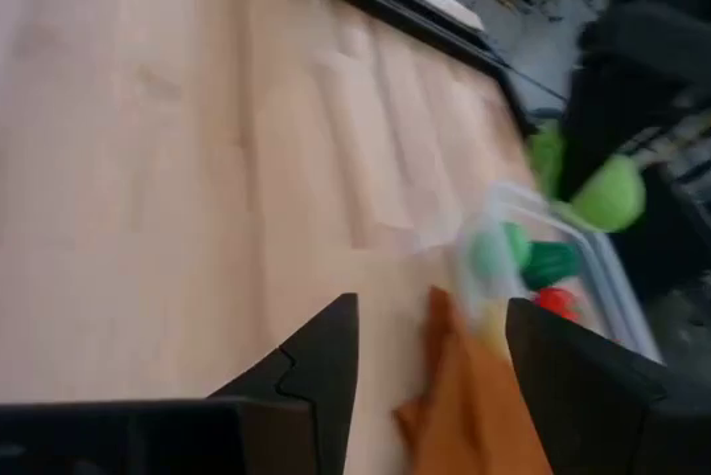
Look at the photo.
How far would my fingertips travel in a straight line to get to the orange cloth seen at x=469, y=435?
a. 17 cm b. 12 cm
a
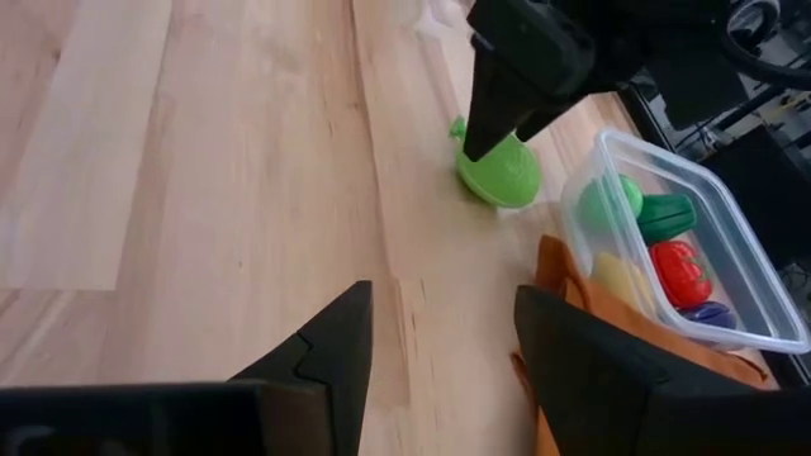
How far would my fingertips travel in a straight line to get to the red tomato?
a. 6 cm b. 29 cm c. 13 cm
b
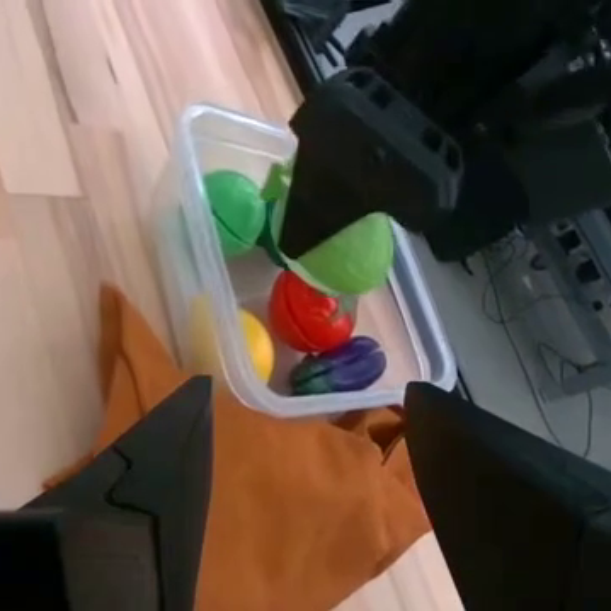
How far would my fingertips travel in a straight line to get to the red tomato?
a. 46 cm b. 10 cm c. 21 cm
c
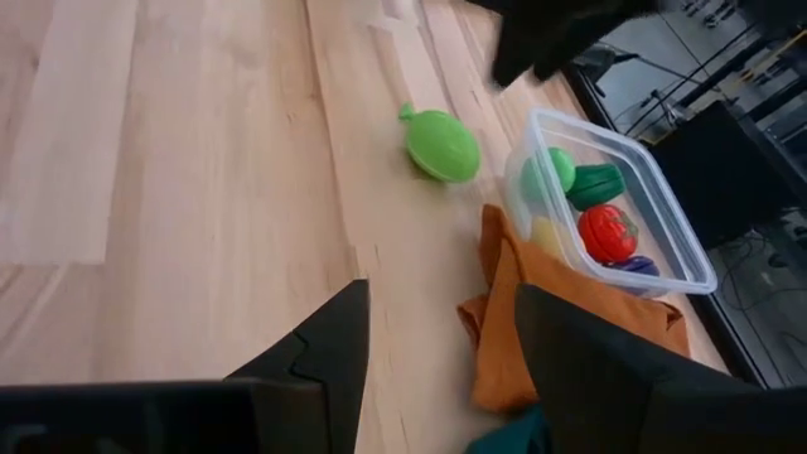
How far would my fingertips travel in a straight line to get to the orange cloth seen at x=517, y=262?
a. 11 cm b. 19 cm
b
